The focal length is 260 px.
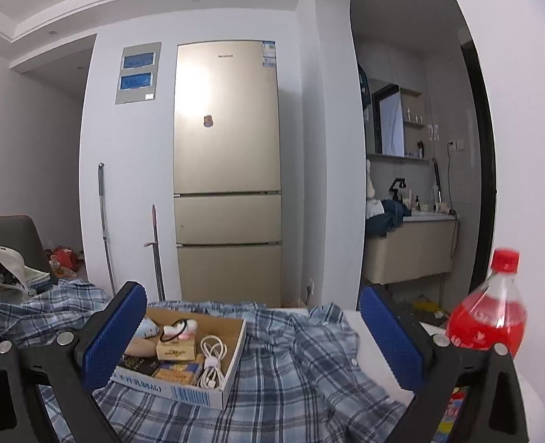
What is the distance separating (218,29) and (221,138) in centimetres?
113.5

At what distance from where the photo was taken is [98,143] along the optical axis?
4.951 feet

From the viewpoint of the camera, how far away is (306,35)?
1.398m

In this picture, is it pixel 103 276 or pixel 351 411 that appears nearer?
pixel 351 411

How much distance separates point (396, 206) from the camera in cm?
136.7

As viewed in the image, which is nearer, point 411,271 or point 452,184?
point 411,271

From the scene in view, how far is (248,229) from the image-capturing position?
1227 millimetres

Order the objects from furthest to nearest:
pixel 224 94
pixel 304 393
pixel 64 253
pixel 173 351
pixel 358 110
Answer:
pixel 64 253, pixel 358 110, pixel 224 94, pixel 173 351, pixel 304 393

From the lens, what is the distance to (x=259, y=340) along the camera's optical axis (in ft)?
1.344

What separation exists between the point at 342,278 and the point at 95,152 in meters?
1.918

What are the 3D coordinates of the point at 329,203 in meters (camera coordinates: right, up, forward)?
(0.307, 0.097, 1.345)

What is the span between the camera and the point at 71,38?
4.288 ft

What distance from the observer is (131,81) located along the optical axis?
4.838ft

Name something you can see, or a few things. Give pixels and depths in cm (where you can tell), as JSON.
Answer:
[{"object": "grey chair", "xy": [16, 237]}, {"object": "blue plaid shirt", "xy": [294, 382], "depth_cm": 30.4}, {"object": "open cardboard box", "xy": [227, 365]}, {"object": "red soda bottle", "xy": [491, 315]}, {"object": "gold fridge", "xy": [227, 170], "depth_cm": 117.5}]

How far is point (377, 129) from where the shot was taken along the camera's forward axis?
5.900 feet

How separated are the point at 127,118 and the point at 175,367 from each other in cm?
179.0

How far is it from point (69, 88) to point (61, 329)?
11.993 feet

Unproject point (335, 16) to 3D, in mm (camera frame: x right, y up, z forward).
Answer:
(433, 1271, 1185)
